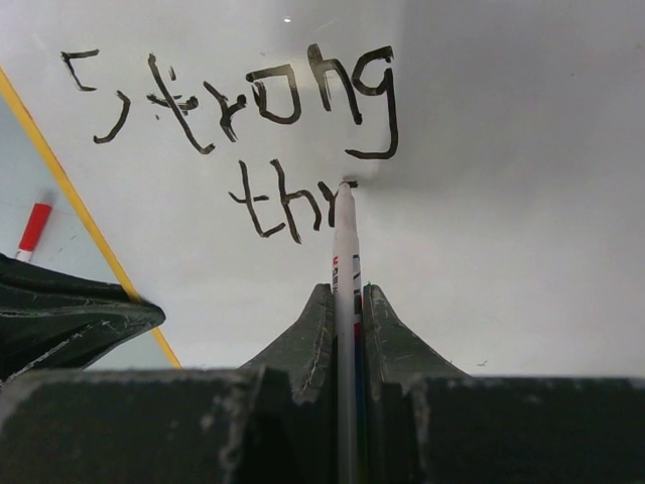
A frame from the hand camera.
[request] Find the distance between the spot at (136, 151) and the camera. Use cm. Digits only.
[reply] 19.3
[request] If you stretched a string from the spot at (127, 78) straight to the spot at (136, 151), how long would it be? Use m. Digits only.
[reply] 0.033
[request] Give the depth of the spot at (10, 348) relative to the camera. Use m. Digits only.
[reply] 0.232
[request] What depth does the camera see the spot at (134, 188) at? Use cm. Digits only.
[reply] 20.7
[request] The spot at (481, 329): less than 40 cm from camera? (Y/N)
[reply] Y.
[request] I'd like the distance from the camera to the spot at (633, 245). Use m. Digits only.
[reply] 0.190
